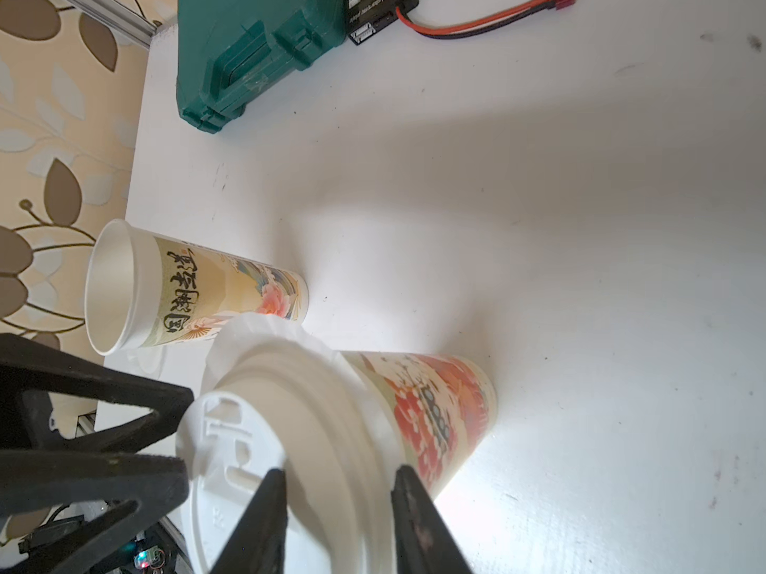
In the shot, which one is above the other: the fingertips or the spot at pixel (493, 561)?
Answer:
the fingertips
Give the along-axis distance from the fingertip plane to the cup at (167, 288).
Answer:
around 14.8 cm
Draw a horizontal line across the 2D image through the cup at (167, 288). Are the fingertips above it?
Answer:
no
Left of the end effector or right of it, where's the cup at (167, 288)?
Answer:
left
